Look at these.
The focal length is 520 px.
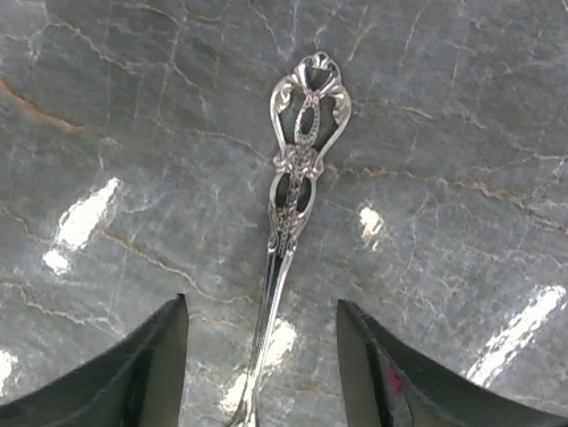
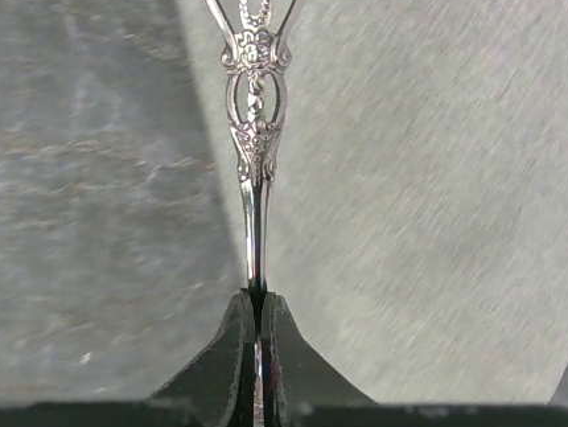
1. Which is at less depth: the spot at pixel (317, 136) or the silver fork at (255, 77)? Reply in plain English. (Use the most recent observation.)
the silver fork at (255, 77)
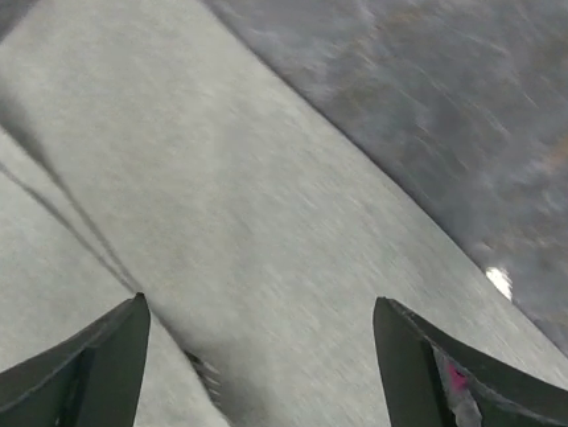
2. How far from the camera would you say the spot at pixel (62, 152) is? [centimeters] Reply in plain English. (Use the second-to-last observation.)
About 23.0 centimeters from the camera.
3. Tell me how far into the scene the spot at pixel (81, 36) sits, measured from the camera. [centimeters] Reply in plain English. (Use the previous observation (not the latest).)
Maybe 22.4 centimeters.
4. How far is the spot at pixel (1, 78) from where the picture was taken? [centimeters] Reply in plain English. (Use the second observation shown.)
About 21.7 centimeters.
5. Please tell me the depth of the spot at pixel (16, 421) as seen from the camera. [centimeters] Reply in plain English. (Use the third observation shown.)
Its depth is about 6.9 centimeters.
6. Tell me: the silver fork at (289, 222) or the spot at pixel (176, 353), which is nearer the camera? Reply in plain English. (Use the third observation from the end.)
The nearer one is the spot at pixel (176, 353).
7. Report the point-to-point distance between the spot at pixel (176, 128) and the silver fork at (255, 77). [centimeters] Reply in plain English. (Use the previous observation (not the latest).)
12.0 centimeters
